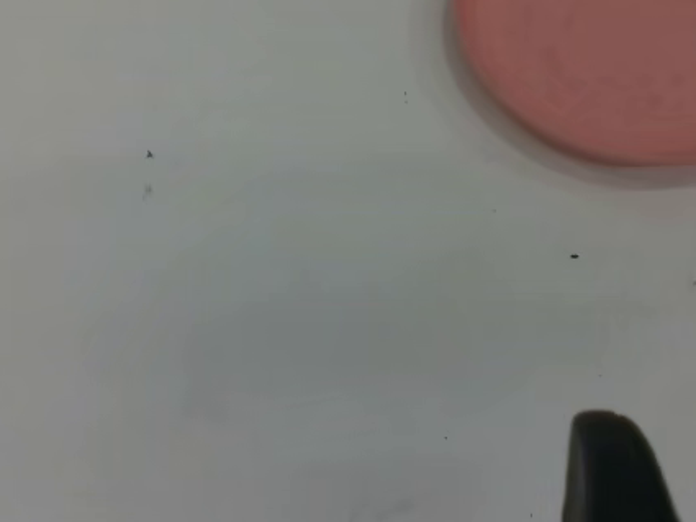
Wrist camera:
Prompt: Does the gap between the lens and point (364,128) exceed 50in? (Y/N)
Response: N

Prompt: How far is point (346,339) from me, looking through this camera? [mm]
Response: Somewhere near 455mm.

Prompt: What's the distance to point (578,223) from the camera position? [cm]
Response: Somewhere near 47.7cm.

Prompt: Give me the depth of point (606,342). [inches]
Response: Its depth is about 17.7in.

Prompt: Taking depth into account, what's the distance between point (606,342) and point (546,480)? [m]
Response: Looks like 0.070m.

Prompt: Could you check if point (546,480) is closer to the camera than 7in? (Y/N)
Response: N

